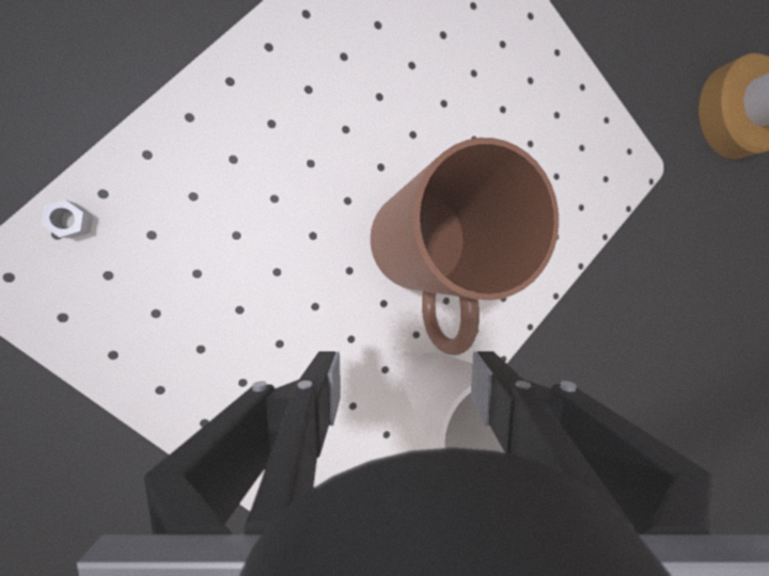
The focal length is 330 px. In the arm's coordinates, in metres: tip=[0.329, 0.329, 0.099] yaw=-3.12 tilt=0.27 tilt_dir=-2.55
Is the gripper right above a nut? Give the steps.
Nut: pixel (57, 213)
Spot straight below the gripper: (365, 333)
Error right in the image: about -0.188 m
Error up in the image: about 0.080 m
Image right, in the arm's axes = (cos(yaw), sin(yaw)) = (cos(-3.12), sin(-3.12)) = (-1.000, -0.022)
Image up, in the arm's axes = (-sin(yaw), cos(yaw)) = (0.022, -1.000)
Move = error right * image right + error up * image up = -0.188 * (-1.000, -0.022) + 0.080 * (0.022, -1.000) = (0.190, -0.076) m
Target = tip + move = (0.329, 0.329) + (0.190, -0.076) = (0.519, 0.253) m
Distance to move = sqrt(0.190^2 + (-0.076)^2) = 0.205 m
Lined up (within 0.02 m)? 0.205 >= 0.02, so no
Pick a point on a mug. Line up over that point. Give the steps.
Mug: pixel (468, 232)
Spot straight below the gripper: (365, 333)
Error right in the image: about 0.076 m
Error up in the image: about 0.076 m
Image right, in the arm's axes = (cos(yaw), sin(yaw)) = (cos(-3.12), sin(-3.12)) = (-1.000, -0.022)
Image up, in the arm's axes = (-sin(yaw), cos(yaw)) = (0.022, -1.000)
Move = error right * image right + error up * image up = 0.076 * (-1.000, -0.022) + 0.076 * (0.022, -1.000) = (-0.074, -0.078) m
Target = tip + move = (0.329, 0.329) + (-0.074, -0.078) = (0.255, 0.251) m
Distance to move = sqrt((-0.074)^2 + (-0.078)^2) = 0.108 m
Already lined up (within 0.02 m)? 0.108 >= 0.02, so no
